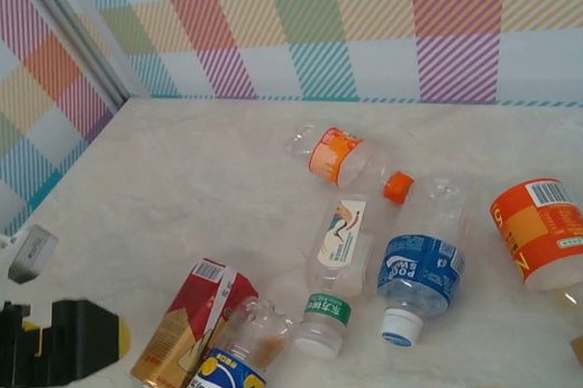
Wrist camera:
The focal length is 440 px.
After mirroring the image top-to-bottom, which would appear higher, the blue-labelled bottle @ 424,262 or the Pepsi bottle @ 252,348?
the Pepsi bottle
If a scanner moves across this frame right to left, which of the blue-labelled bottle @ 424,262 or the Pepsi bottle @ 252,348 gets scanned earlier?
the blue-labelled bottle
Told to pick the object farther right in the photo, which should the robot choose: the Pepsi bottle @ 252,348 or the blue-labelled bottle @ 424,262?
the blue-labelled bottle
